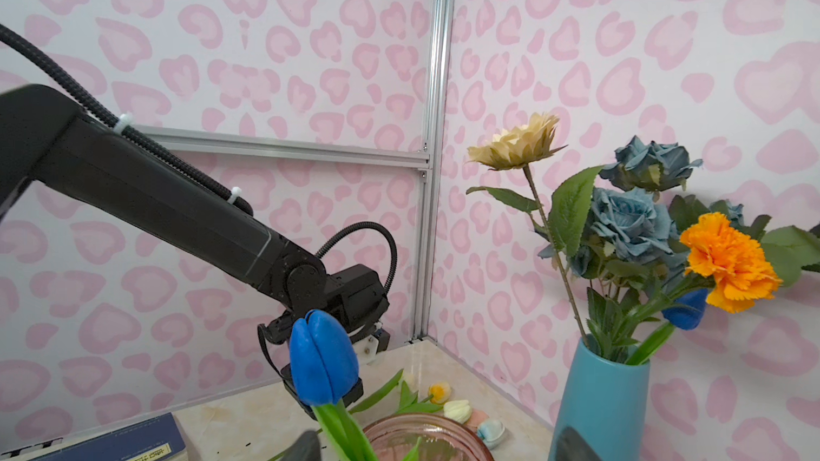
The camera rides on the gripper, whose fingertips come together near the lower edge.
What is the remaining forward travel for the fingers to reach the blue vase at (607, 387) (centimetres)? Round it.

20 cm

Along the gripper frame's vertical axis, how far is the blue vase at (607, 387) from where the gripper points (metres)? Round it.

0.20 m down

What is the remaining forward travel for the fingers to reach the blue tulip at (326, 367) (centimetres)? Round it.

7 cm

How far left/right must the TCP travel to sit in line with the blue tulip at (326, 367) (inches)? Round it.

2 in to the left

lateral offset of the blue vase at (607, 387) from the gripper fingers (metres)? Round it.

0.18 m to the right

